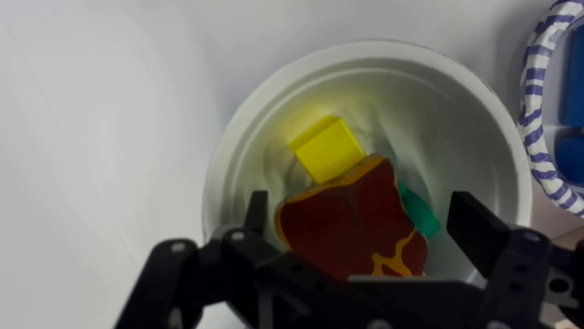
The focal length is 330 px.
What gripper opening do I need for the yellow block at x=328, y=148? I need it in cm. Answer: 3.2 centimetres
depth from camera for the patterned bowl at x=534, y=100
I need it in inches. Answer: 7.1 inches
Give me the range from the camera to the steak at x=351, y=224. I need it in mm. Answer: 169 millimetres
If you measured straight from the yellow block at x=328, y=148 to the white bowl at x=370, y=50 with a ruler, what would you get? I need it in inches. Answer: 2.4 inches
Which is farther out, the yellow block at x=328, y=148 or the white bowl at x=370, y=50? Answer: The yellow block
